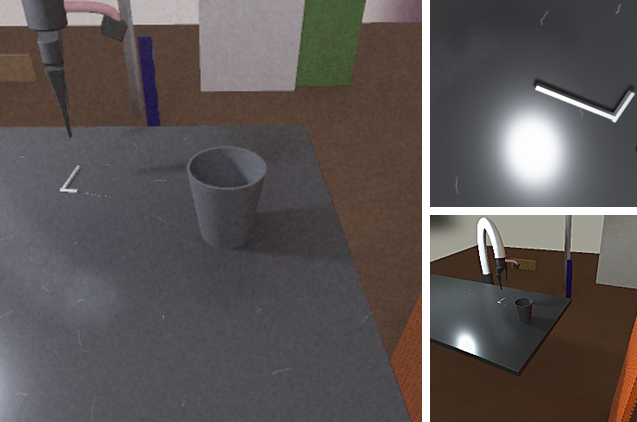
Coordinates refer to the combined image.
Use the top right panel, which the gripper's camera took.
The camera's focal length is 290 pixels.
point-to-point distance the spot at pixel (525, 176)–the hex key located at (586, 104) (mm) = 81
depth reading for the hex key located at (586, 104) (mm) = 210
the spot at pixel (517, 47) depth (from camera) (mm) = 190
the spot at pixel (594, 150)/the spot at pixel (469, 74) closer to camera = spot at pixel (469, 74)
